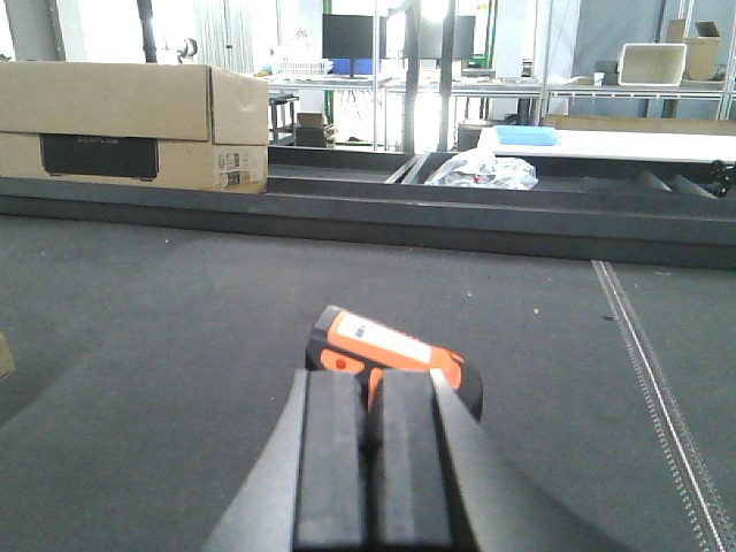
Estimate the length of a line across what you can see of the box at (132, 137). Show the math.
Real size: about 22.0 cm
Opposite edges: (129, 183), (137, 65)
Size in the image = sqrt((137 - 129)^2 + (183 - 65)^2) = 118 px
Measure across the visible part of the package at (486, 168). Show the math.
Real size: about 27.5 cm
Opposite edges: (441, 166), (534, 171)
Size in the image = sqrt((534 - 441)^2 + (171 - 166)^2) = 93 px
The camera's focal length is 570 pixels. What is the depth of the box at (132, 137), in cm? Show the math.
Depth = focal length * real size / size in the image = 570 * 22.0 / 118 = 106.3 cm
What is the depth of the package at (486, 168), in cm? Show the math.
Depth = focal length * real size / size in the image = 570 * 27.5 / 93 = 168.5 cm
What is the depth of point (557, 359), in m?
0.65
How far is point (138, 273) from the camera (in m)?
0.88
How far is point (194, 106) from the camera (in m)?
1.02
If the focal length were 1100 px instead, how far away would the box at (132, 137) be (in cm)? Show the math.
Depth = focal length * real size / size in the image = 1100 * 22.0 / 118 = 205.1 cm
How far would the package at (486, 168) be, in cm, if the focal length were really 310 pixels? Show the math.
Depth = focal length * real size / size in the image = 310 * 27.5 / 93 = 91.7 cm
